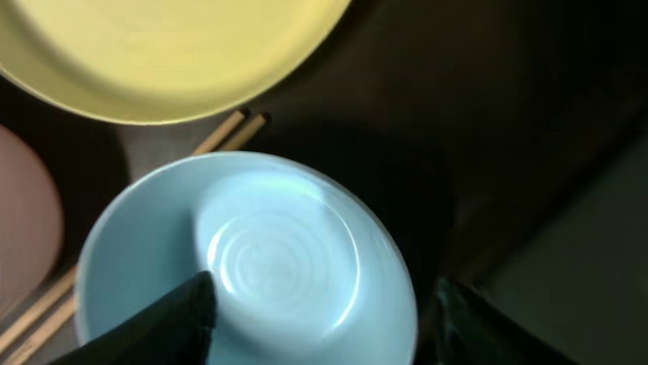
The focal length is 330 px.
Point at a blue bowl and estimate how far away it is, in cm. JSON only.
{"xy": [273, 243], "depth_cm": 15.1}
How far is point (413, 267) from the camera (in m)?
0.152
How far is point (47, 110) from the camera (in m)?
0.151
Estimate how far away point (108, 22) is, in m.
0.140
